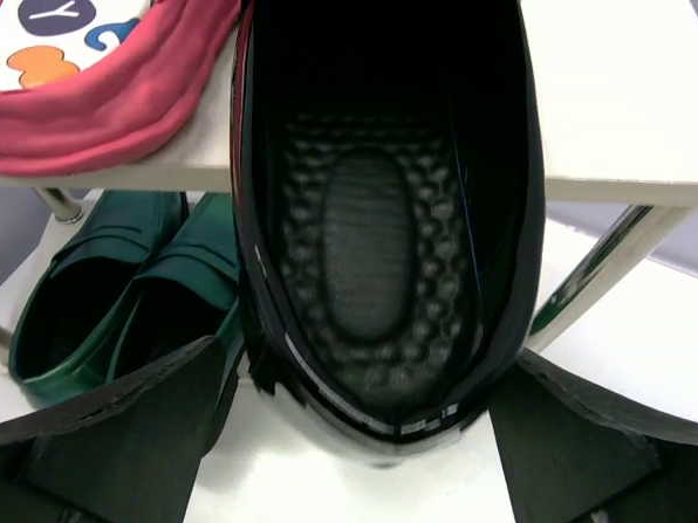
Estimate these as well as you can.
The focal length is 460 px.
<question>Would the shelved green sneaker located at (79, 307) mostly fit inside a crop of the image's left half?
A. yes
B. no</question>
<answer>A</answer>
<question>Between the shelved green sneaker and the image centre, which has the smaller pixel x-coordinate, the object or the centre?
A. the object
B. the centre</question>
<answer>A</answer>
